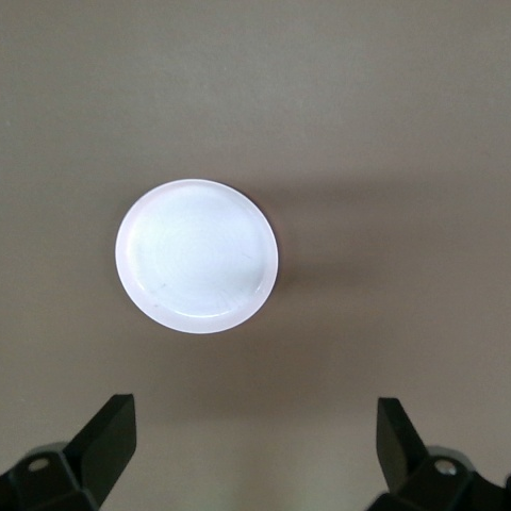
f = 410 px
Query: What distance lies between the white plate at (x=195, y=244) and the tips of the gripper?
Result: Close to 34.3 centimetres.
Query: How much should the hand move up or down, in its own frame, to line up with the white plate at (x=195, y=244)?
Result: The gripper should go 3.7 centimetres up.
